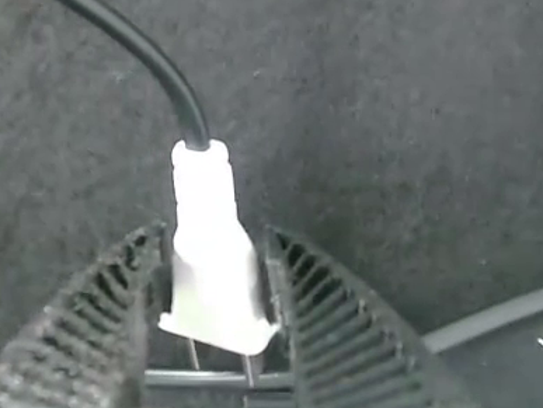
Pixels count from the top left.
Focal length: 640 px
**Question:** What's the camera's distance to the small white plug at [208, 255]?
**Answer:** 11.9 cm

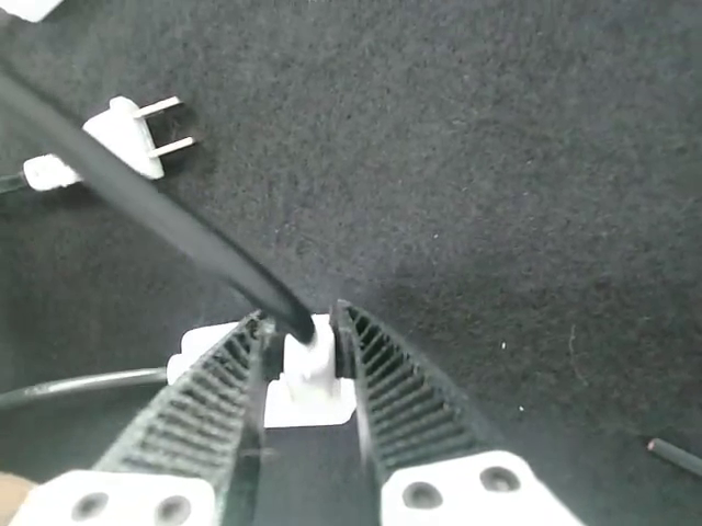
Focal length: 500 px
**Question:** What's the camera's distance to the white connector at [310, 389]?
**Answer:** 11.8 cm

